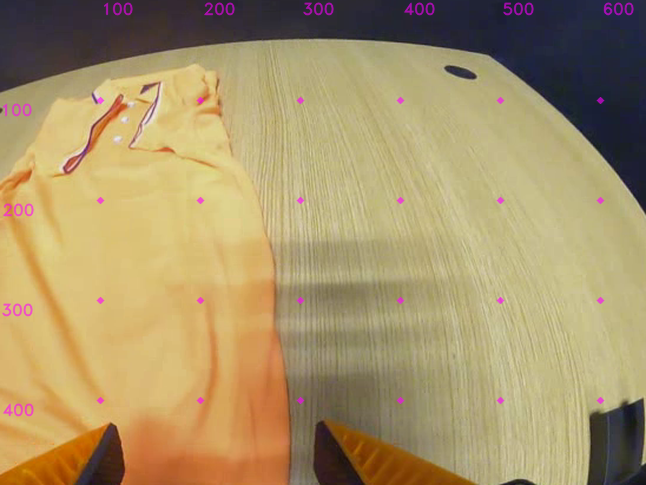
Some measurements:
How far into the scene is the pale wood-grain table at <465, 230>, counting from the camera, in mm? 287 mm
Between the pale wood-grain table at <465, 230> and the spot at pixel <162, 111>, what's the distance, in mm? 332 mm
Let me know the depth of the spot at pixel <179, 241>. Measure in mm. 259 mm
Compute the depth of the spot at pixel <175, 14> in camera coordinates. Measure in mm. 517 mm
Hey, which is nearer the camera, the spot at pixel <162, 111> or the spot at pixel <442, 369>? the spot at pixel <442, 369>
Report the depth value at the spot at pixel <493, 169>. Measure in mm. 348 mm
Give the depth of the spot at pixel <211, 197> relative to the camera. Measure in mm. 291 mm
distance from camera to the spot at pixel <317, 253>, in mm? 266 mm
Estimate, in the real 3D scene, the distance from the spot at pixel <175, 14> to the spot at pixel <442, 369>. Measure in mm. 692 mm
